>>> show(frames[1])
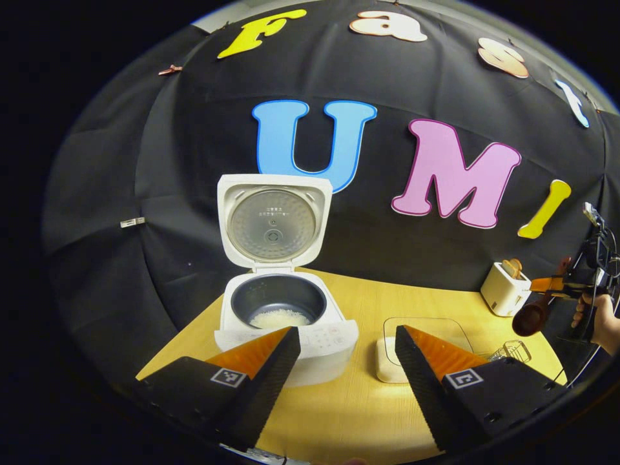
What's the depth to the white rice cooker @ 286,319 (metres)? 0.478 m
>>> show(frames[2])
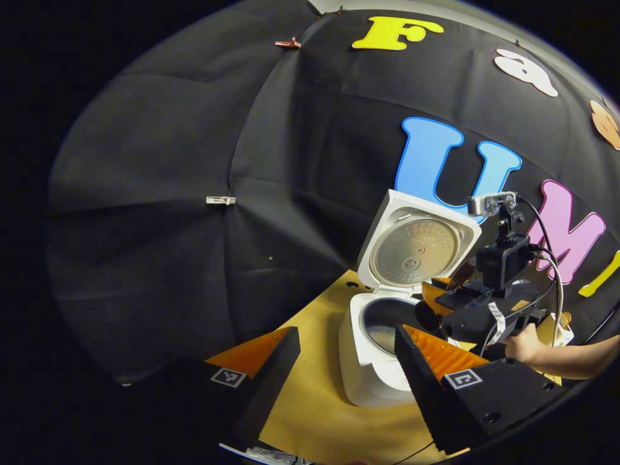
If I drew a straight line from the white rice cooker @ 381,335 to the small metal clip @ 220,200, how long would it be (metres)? 0.602 m
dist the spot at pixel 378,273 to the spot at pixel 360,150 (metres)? 0.382 m
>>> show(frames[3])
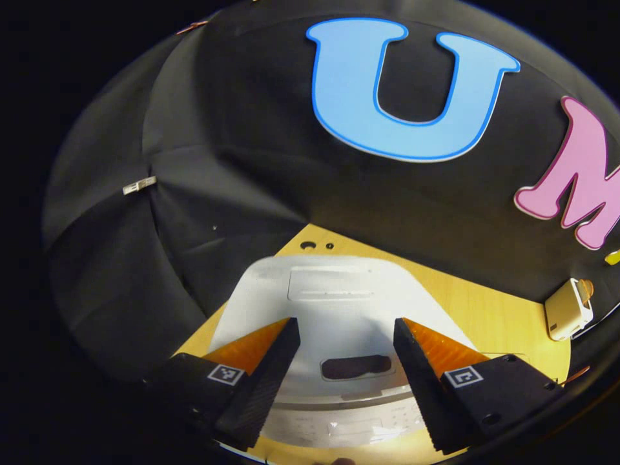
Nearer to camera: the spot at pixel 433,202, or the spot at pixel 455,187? the spot at pixel 455,187
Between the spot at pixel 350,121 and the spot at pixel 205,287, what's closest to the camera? the spot at pixel 350,121
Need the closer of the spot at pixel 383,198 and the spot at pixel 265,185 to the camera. the spot at pixel 383,198
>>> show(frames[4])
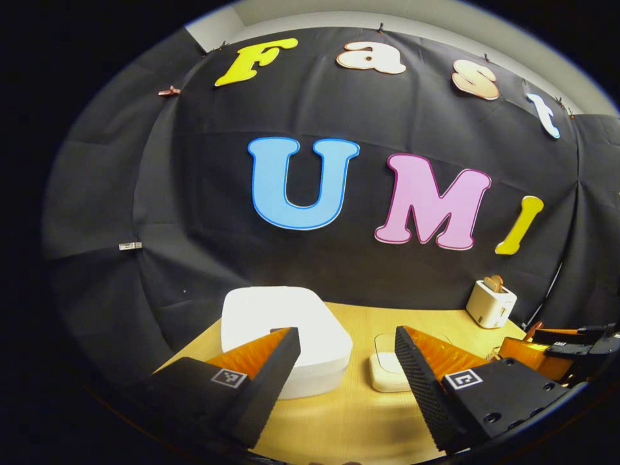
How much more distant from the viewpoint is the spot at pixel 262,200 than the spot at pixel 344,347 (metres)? 0.338 m
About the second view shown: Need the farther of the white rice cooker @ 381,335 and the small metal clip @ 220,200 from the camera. the small metal clip
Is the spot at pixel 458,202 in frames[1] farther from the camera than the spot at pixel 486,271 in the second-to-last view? yes
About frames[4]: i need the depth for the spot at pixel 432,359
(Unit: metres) 0.076 m
